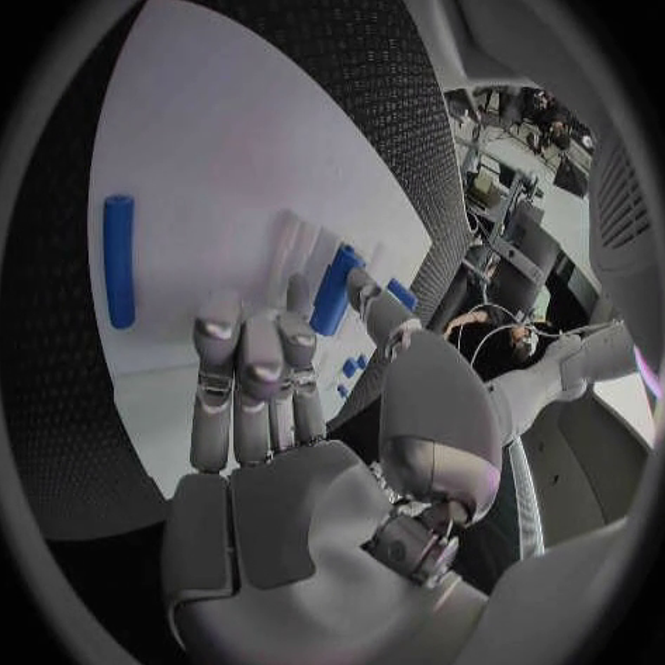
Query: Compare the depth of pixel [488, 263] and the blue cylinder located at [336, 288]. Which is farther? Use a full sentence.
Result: Out of pixel [488, 263] and the blue cylinder located at [336, 288], the one further from the camera is pixel [488, 263].
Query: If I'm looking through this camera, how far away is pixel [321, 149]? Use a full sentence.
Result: Looking through the camera, pixel [321, 149] is about 9.8 centimeters away.
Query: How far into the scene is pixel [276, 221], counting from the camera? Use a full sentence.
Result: Looking through the camera, pixel [276, 221] is about 10.7 centimeters away.
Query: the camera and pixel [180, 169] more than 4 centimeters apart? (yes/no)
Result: yes
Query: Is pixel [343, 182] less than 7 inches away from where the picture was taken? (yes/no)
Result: yes
